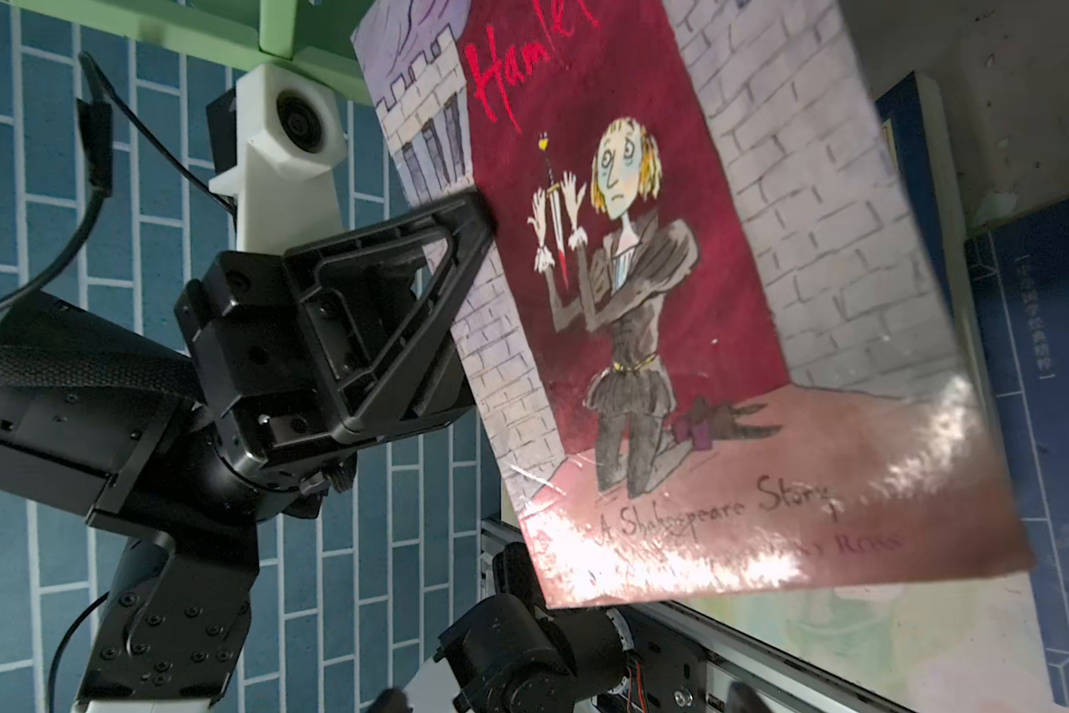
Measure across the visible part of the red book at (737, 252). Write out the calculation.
True size ≈ 12.0 cm
Opposite edges: (460, 355), (906, 190)
Size in the image = √((906 - 460)² + (355 - 190)²) = 476 px
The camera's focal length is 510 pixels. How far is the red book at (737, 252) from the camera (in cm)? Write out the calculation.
Distance = focal length · true size / size in the image = 510 · 12.0 / 476 = 12.9 cm
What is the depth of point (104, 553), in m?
0.500
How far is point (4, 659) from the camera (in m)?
0.466
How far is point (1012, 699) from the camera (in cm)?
22.2
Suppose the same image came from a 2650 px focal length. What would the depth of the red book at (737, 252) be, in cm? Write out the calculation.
Distance = focal length · true size / size in the image = 2650 · 12.0 / 476 = 66.8 cm
